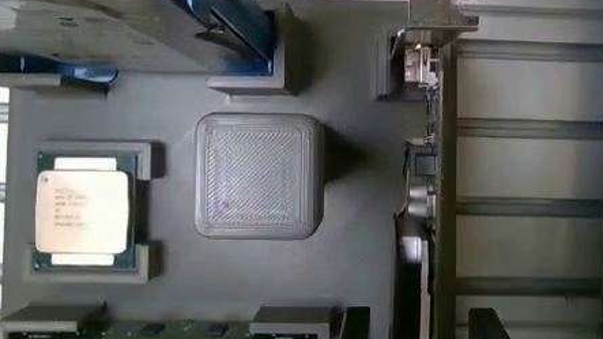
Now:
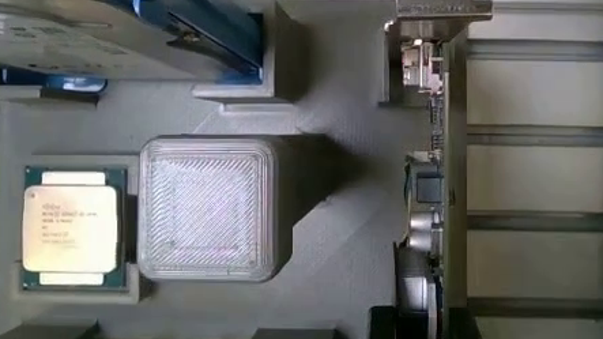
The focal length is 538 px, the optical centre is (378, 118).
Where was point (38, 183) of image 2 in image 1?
[51, 168]
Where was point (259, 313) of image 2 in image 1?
[261, 292]
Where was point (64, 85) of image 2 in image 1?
[76, 74]
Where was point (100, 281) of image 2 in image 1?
[110, 261]
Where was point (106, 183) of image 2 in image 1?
[117, 168]
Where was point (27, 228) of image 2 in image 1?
[39, 210]
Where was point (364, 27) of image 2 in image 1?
[363, 27]
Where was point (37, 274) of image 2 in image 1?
[49, 255]
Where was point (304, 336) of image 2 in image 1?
[302, 311]
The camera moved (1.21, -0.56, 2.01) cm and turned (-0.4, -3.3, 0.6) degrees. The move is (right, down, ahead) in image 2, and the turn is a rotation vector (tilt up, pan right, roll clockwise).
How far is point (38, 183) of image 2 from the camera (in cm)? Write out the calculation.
Match in image 1: (51, 168)
Lens distortion: small
Corrected for the turn = (51, 168) rotated by (0.4, 3.3, -0.6) degrees = (93, 166)
Disparity in x = 93 - 38 = 55 px
Pixels from centre = 93 - 378 = -285 px
Depth = (focal length * move right - pixels from centre * move ahead) / disparity = (538 * 1.21 - (-285) * 2.01) / 55 = (650.98 - (-572.85)) / 55 = 1223.83 / 55 = 22.3 cm
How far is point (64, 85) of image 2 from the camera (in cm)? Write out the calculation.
Match in image 1: (76, 74)
Lens distortion: small
Corrected for the turn = (76, 74) rotated by (0.4, 3.3, -0.6) degrees = (115, 74)
Disparity in x = 115 - 64 = 51 px
Pixels from centre = 115 - 378 = -263 px
Depth = (focal length * move right - pixels from centre * move ahead) / disparity = (538 * 1.21 - (-263) * 2.01) / 51 = (650.98 - (-528.63)) / 51 = 1179.61 / 51 = 23.1 cm
